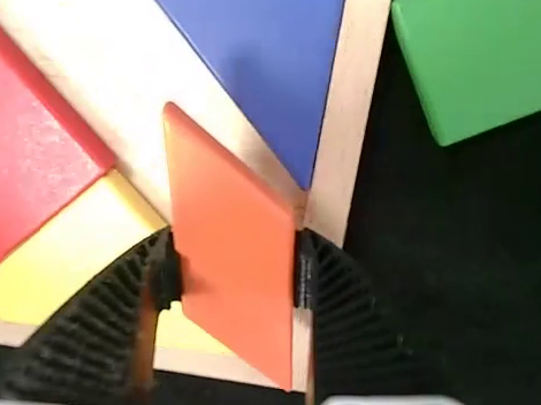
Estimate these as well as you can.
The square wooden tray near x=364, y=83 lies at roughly 11.8 cm from the camera.
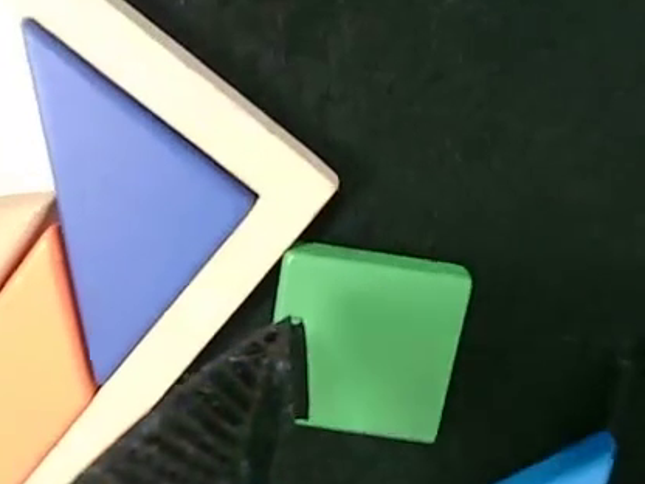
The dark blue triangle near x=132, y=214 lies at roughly 12.8 cm from the camera.
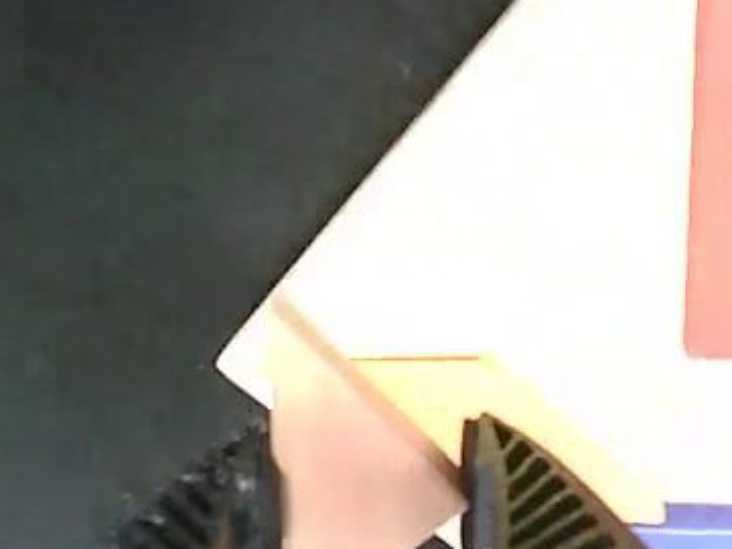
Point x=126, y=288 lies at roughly 17.8 cm from the camera.
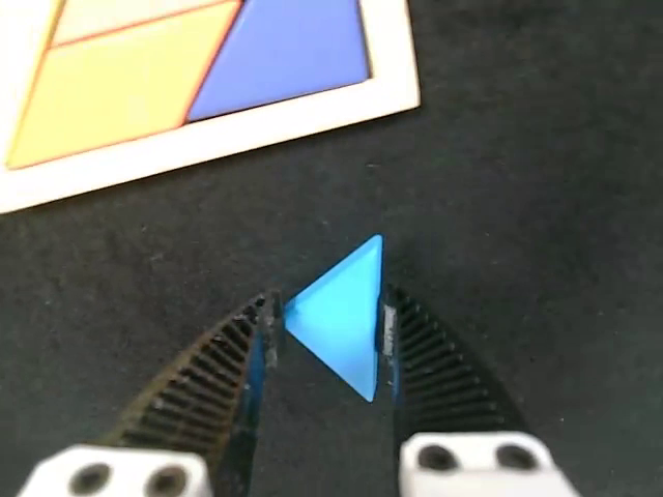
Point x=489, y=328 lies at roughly 17.3 cm from the camera.
